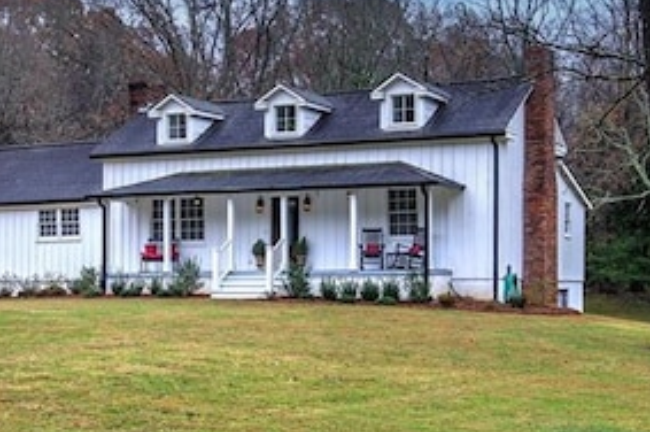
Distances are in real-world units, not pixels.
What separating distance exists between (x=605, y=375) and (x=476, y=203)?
13774 millimetres

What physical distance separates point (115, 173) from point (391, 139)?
9159 mm

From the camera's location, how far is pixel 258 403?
10.5 metres

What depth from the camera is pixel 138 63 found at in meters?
52.5

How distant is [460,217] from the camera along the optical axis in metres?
28.3

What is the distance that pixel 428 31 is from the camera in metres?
49.7

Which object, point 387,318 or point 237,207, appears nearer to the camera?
point 387,318

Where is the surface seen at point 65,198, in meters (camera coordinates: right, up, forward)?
(-7.91, 0.52, 32.58)

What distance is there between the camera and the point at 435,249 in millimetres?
28577

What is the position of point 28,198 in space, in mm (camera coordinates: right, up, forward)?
(-9179, 529, 33092)

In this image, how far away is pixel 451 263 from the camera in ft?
93.0

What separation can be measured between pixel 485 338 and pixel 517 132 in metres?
12.0

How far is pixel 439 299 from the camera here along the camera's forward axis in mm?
26305

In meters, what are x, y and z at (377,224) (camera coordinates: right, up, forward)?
(1.42, -0.22, 28.90)

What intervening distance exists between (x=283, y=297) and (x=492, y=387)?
50.6 feet

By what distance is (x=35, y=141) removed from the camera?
2017 inches

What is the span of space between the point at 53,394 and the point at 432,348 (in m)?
7.43

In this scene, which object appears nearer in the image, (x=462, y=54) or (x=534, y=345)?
(x=534, y=345)

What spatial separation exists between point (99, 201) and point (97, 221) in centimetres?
95

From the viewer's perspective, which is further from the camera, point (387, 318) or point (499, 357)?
point (387, 318)

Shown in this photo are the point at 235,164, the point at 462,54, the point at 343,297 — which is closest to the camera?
the point at 343,297

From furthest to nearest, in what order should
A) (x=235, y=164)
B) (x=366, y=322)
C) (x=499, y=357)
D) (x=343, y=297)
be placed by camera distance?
(x=235, y=164) → (x=343, y=297) → (x=366, y=322) → (x=499, y=357)

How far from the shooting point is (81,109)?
175ft
